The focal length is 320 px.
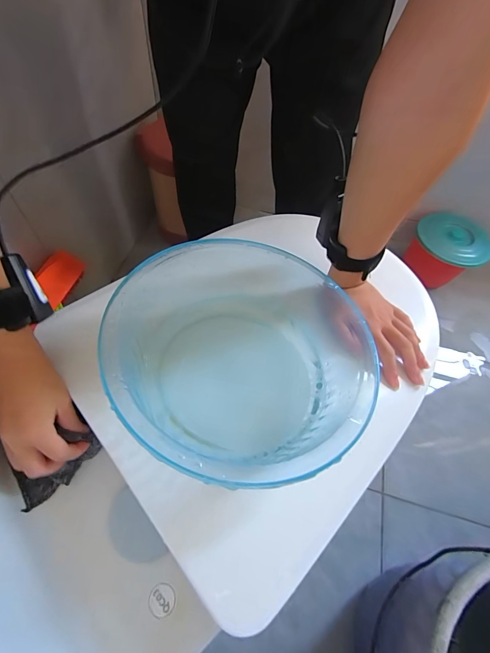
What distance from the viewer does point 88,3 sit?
55.6 cm

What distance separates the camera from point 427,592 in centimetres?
47.7

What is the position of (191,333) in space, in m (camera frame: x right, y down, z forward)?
(-0.064, 0.007, 0.368)

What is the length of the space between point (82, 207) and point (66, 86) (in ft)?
0.829

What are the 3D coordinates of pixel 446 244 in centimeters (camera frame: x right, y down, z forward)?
(57.3, -24.3, 95.9)

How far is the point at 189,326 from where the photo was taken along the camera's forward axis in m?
0.369

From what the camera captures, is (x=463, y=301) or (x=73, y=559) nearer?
(x=73, y=559)

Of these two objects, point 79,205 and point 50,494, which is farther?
point 79,205

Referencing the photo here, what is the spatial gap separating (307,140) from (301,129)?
1.8cm

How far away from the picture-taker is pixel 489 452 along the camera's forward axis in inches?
33.19

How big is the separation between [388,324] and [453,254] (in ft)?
2.369

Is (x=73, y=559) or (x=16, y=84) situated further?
(x=16, y=84)

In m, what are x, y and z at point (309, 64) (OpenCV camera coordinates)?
(0.087, -0.368, 0.438)

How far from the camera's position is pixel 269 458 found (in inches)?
11.62

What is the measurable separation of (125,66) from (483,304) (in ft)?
4.062

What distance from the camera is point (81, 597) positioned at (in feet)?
0.938

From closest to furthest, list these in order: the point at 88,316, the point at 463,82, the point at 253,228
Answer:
the point at 463,82
the point at 88,316
the point at 253,228

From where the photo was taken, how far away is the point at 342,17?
39.1 centimetres

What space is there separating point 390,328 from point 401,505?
54.3 cm

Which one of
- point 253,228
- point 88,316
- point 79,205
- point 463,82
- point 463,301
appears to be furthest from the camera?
point 463,301

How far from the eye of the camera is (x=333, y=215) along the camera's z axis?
1.228 ft

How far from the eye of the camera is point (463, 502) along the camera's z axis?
80.4 centimetres

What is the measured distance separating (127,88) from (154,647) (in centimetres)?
95.0
